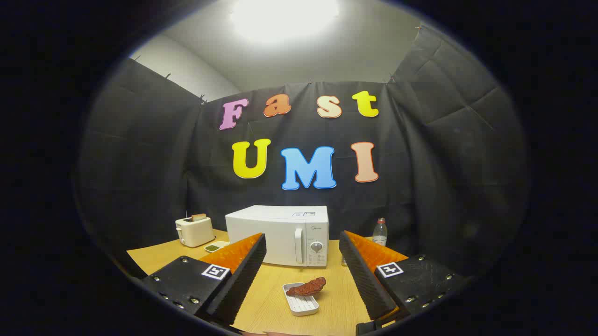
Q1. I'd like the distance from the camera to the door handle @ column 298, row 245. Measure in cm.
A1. Approximately 46.0cm.

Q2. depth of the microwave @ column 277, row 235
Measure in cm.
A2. Approximately 48.5cm.

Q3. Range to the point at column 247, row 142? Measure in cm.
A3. Approximately 103.8cm.

